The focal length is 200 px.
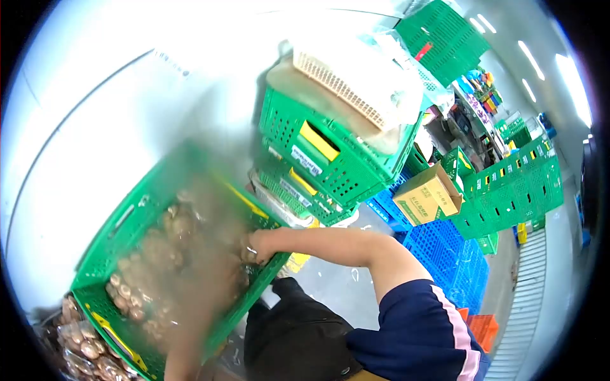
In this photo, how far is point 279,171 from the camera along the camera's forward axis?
0.742 m

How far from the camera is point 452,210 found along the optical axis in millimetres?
1096

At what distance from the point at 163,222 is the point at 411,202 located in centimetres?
153.1

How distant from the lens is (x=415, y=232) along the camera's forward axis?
57.93 inches

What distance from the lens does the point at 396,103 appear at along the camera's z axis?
504 mm

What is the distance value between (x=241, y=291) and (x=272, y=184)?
65.7cm

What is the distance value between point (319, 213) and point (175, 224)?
1.725 feet

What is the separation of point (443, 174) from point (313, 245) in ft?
4.252

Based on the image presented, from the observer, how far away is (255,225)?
22.67 inches

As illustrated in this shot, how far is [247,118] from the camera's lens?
2.141 feet

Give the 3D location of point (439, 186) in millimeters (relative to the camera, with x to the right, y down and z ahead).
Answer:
(997, 3, 1118)

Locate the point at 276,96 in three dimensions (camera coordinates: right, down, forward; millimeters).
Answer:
(-57, -232, 464)

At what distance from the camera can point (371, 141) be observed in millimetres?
426

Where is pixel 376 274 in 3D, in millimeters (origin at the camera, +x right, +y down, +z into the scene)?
(118, 133, 257)

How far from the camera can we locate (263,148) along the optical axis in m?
0.671

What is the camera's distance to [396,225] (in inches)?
59.13

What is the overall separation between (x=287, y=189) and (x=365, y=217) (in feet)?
3.801
